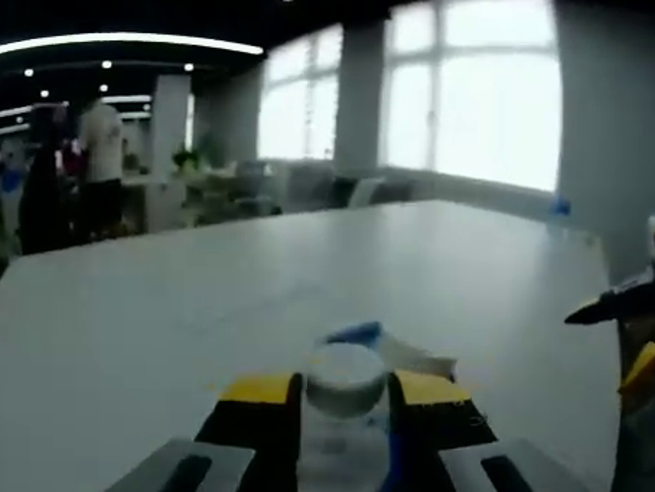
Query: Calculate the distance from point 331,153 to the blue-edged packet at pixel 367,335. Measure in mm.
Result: 3226 mm.
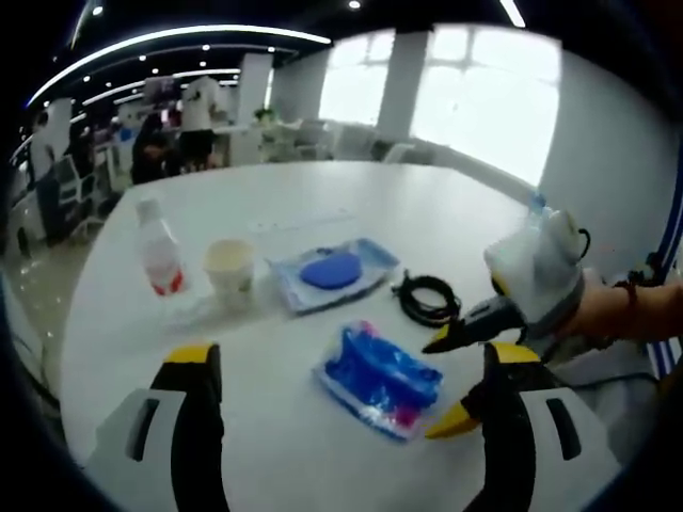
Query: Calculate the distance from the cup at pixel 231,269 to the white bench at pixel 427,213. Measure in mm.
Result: 635 mm.
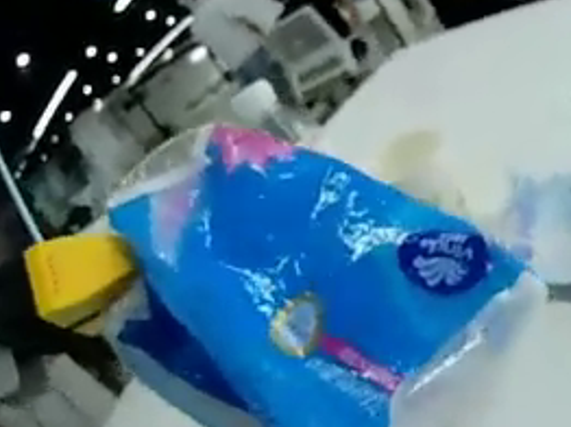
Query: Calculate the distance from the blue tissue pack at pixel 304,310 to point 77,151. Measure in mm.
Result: 5670 mm.
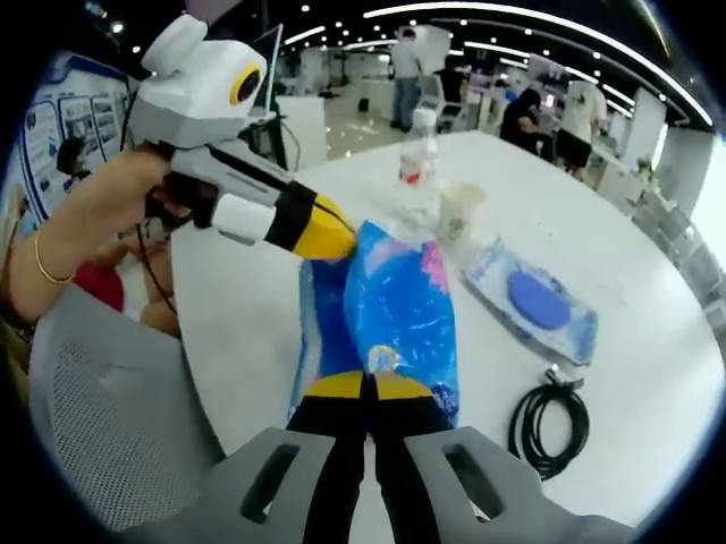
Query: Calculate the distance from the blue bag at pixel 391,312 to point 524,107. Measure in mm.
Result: 2578 mm.
